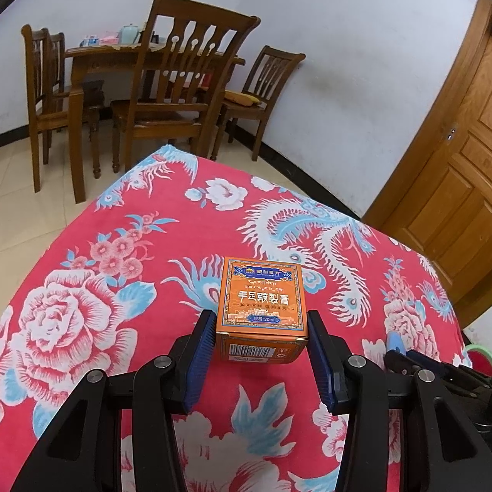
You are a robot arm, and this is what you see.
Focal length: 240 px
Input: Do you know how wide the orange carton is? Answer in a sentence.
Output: Width-wise, the orange carton comes in at 4.3 centimeters.
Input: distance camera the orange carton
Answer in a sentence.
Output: From the lens, the orange carton is about 11.4 centimeters away.
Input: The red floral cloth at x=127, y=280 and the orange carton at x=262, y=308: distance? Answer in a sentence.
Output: The orange carton at x=262, y=308 lies at a distance from the red floral cloth at x=127, y=280 of about 12.8 centimeters.
